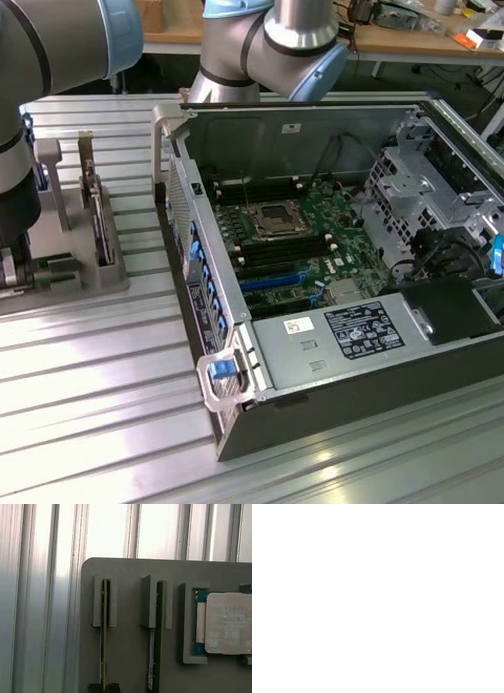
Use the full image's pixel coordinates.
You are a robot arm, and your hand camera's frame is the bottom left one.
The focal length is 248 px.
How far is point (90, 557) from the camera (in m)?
0.189
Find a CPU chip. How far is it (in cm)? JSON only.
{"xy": [232, 624], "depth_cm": 17.1}
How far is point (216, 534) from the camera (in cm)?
19.2
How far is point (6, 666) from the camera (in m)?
0.189
